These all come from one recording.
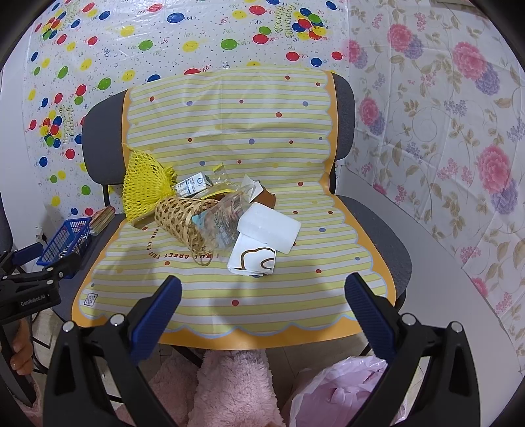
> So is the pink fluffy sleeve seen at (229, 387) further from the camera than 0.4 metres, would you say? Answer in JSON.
{"result": false}
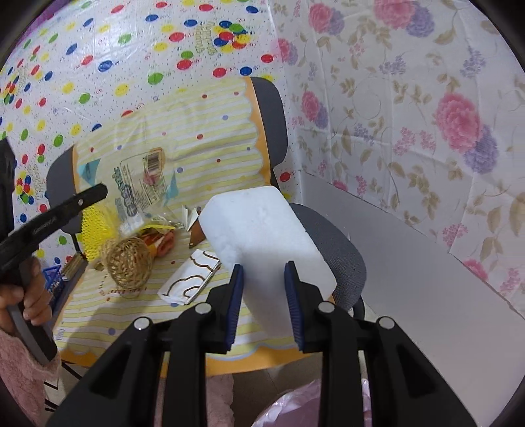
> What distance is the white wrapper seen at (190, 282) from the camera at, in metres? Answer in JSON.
{"result_m": 0.300}
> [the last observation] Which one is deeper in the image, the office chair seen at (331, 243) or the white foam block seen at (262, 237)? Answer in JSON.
{"result": "office chair"}
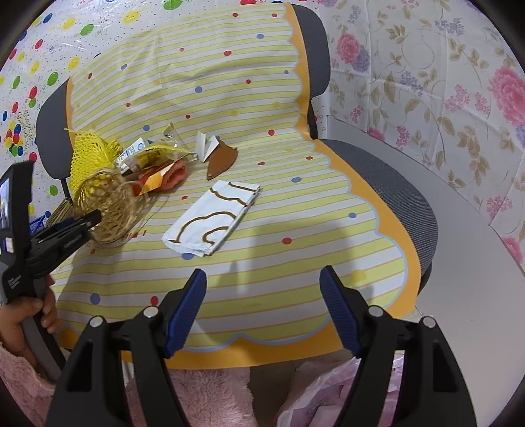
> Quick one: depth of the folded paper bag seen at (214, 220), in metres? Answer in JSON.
{"result_m": 0.214}
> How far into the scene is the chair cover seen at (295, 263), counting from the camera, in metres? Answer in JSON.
{"result_m": 0.176}
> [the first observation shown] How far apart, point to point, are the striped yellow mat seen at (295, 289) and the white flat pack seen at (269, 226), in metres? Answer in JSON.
{"result_m": 0.116}
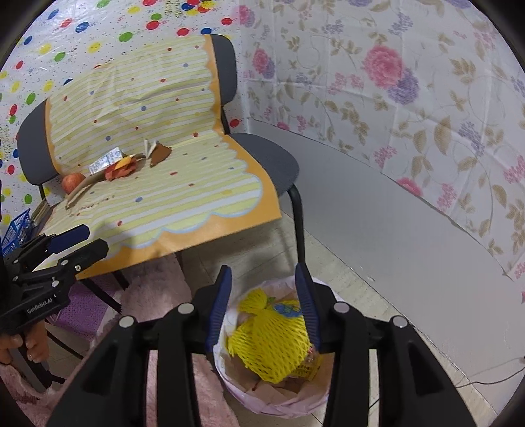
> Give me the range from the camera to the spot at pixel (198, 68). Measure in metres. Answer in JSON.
{"result_m": 0.430}
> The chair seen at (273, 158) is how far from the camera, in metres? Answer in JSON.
{"result_m": 0.371}
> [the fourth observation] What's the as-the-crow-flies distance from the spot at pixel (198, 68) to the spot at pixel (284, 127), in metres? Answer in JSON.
{"result_m": 0.383}
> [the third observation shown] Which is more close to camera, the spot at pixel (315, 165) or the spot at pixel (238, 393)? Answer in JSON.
{"result": "spot at pixel (238, 393)"}
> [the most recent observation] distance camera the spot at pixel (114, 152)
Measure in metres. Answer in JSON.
{"result_m": 0.415}
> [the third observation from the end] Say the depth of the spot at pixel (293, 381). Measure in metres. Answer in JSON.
{"result_m": 0.490}
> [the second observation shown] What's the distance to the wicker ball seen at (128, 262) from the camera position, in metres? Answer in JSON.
{"result_m": 0.286}
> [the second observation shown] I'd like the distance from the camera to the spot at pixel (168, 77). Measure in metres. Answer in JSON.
{"result_m": 0.486}
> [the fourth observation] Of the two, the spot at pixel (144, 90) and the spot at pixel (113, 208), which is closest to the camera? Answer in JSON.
{"result": "spot at pixel (113, 208)"}
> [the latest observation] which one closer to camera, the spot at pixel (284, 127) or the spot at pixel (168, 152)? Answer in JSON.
{"result": "spot at pixel (168, 152)"}
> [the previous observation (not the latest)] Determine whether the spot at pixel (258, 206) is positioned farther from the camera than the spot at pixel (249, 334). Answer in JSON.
{"result": true}
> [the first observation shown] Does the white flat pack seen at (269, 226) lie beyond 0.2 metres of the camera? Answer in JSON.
{"result": true}
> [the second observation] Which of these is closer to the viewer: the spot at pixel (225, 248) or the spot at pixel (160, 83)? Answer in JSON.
{"result": "spot at pixel (225, 248)"}
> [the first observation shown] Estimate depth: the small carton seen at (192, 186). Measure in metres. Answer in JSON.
{"result_m": 0.440}
